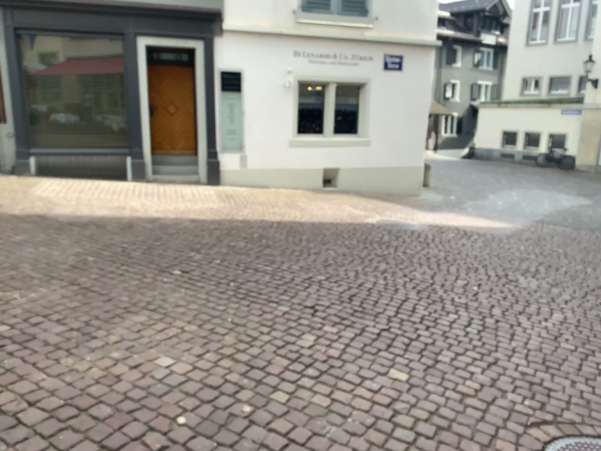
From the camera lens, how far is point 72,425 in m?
2.10

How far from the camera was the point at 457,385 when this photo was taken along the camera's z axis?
9.44ft

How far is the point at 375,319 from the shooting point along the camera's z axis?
3.77 meters

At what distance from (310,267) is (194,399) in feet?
8.73

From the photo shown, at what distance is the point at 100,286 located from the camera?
152 inches

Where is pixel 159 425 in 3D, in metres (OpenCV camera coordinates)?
(-0.60, 0.88, 2.18)

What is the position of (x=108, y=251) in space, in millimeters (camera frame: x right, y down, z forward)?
(-1881, 257, 4934)

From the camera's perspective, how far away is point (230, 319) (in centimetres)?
344

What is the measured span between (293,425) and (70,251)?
3.44 metres

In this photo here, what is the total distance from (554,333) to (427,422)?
1.94 meters

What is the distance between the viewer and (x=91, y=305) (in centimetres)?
344

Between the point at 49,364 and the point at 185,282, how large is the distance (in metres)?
1.66

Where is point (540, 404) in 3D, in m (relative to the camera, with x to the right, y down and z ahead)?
(1.36, 0.99, 2.74)

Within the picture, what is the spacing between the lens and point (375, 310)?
3.97 m

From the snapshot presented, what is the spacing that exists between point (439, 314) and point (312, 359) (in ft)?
4.97

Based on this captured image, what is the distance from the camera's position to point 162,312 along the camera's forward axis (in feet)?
11.3

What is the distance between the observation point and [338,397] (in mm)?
2586

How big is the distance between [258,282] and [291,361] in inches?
59.0
